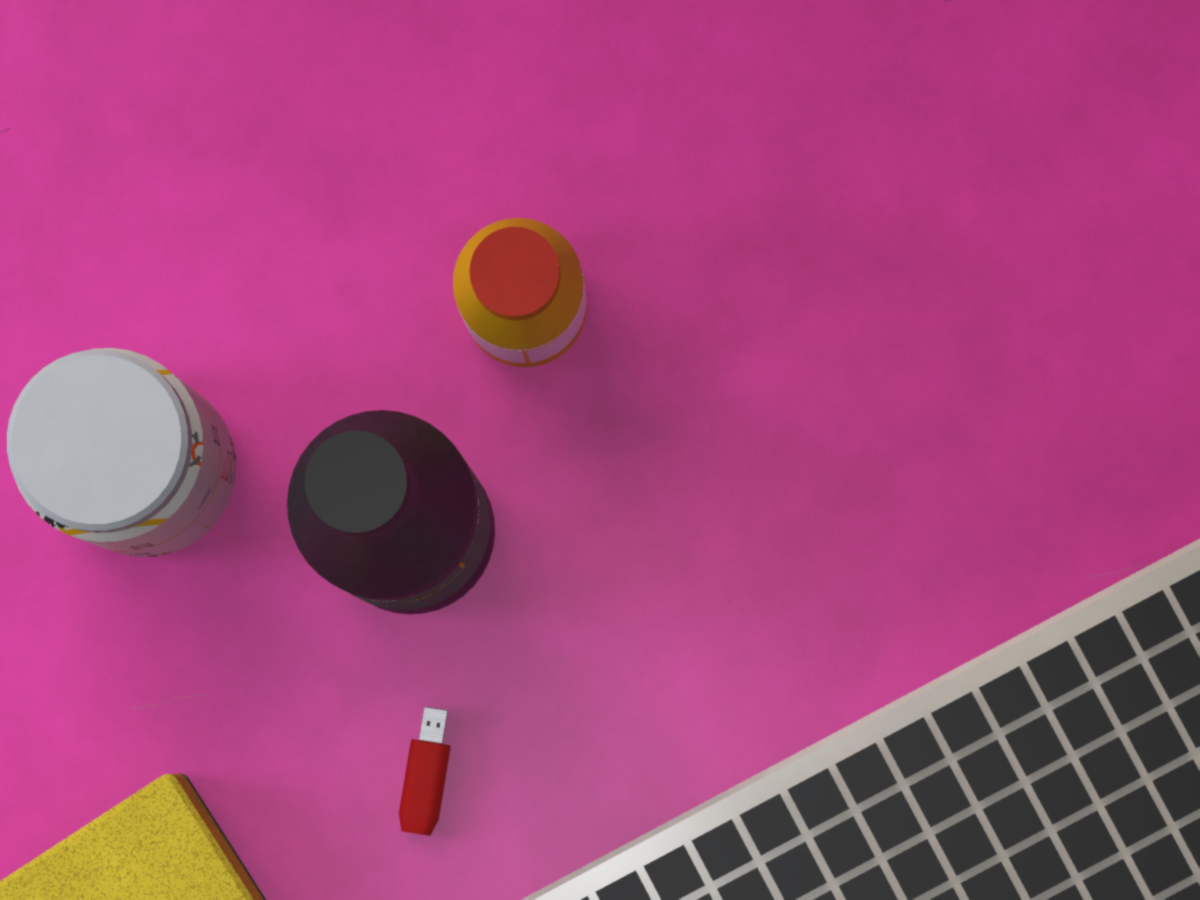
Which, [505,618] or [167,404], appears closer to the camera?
[167,404]

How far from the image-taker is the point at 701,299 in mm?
1295

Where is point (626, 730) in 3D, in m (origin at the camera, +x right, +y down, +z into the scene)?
(0.009, 0.100, 1.283)

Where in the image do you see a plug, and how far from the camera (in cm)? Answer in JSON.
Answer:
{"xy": [425, 775], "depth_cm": 127.1}

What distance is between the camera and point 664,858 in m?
1.26

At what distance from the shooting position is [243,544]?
1.29m

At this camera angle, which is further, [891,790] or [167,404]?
[891,790]

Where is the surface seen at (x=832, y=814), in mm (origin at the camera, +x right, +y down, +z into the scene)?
(81, 127, 1262)

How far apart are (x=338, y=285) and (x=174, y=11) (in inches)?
4.59

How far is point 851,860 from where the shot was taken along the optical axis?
1.26 m

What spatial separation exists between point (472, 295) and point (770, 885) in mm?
233

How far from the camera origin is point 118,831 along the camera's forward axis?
1.25m

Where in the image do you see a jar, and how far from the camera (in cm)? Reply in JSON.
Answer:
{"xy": [120, 453], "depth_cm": 117.5}

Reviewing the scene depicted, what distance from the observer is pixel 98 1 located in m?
1.31

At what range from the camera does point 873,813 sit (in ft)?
4.14

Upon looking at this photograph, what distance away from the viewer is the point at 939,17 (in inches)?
51.26

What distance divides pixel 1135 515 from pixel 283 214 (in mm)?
323

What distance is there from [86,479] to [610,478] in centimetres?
20.6
